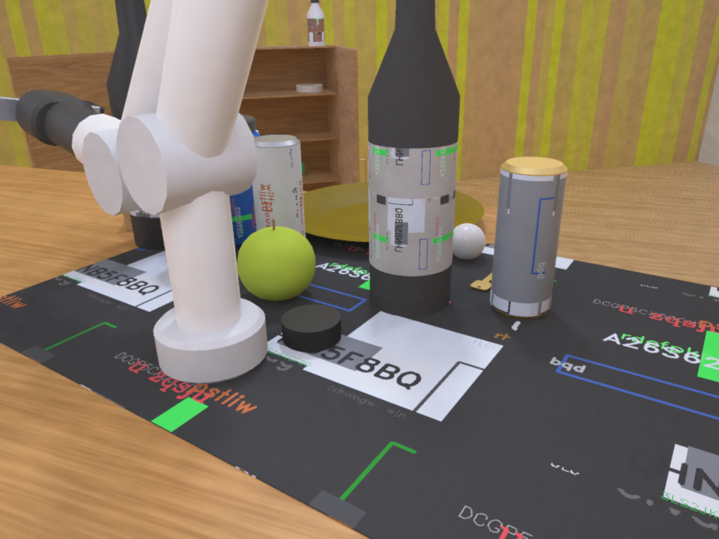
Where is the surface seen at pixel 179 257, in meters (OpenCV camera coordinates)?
(-0.125, -0.009, 0.394)

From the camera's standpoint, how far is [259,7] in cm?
30.6

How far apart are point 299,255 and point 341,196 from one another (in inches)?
13.14

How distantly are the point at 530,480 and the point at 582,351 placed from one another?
0.159 m

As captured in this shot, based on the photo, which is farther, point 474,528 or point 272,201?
point 272,201

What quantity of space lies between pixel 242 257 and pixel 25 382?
7.67 inches

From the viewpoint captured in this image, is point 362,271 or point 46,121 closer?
point 46,121

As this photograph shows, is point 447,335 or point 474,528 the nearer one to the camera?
point 474,528

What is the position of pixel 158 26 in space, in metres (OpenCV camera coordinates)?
(-0.117, -0.141, 0.331)

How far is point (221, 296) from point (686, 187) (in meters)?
3.626

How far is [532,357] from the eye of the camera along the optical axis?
44.3 cm

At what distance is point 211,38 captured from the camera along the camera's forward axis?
306mm

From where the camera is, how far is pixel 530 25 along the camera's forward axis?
3.344 meters

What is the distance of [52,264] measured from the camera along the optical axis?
2.103 feet

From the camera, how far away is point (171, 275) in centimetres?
40.8

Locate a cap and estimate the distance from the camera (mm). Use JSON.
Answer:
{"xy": [311, 328], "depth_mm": 454}

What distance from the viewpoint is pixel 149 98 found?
37.0 centimetres

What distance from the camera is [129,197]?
0.425 meters
